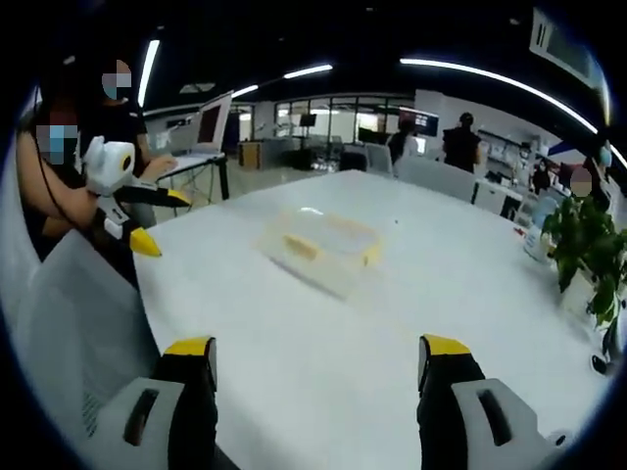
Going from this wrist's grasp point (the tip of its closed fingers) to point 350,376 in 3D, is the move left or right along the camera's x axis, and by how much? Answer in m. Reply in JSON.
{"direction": "right", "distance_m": 0.025}

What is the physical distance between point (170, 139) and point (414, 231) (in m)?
6.13

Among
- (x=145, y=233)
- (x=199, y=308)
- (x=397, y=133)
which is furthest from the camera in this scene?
(x=397, y=133)

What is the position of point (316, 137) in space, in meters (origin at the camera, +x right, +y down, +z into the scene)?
(0.013, -2.592, 4.744)

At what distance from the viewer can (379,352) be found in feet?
0.70

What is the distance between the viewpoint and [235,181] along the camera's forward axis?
3698 mm

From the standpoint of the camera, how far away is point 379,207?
0.66m

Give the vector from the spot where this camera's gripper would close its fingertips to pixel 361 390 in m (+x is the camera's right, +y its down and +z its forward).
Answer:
(0.035, 0.100, 0.044)

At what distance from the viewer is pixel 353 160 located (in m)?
4.02

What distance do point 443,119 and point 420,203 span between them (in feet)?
16.68

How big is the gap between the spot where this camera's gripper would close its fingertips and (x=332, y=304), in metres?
0.16

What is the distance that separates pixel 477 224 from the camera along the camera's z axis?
1.940 feet

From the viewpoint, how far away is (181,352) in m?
0.07

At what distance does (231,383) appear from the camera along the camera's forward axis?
0.17m

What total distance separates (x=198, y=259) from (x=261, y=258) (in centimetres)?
12.8

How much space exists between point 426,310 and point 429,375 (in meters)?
0.24

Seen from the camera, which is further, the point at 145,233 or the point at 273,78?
the point at 273,78

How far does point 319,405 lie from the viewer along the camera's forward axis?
0.16 meters

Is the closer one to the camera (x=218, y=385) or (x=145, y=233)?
(x=218, y=385)

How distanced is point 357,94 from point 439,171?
16.293 feet

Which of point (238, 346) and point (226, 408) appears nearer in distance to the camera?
point (226, 408)

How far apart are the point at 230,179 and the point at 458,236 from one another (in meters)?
4.16

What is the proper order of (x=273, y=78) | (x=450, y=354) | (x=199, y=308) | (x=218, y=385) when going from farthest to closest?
(x=273, y=78) > (x=199, y=308) > (x=218, y=385) > (x=450, y=354)

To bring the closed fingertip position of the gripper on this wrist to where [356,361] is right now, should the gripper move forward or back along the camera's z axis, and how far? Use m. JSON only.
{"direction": "forward", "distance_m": 0.076}

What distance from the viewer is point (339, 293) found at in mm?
304

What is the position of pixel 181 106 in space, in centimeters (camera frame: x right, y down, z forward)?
(-362.2, -363.0, 380.6)

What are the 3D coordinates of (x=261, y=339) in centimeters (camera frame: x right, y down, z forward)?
(-6.7, 11.9, 22.5)
